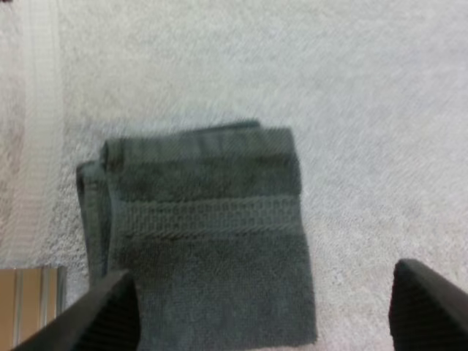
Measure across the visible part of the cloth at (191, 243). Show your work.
True span ≈ 14.4 cm
Edges: (87, 255), (302, 231)
Span in the image = sqrt((302 - 87)^2 + (255 - 231)^2) = 216 px
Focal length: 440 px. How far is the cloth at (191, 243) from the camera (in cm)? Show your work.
Depth = focal length * true span / span in the image = 440 * 14.4 / 216 = 29.3 cm
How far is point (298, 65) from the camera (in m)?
0.373
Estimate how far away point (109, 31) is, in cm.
37.5
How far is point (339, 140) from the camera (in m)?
0.366
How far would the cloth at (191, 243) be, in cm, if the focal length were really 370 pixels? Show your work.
Depth = focal length * true span / span in the image = 370 * 14.4 / 216 = 24.7 cm
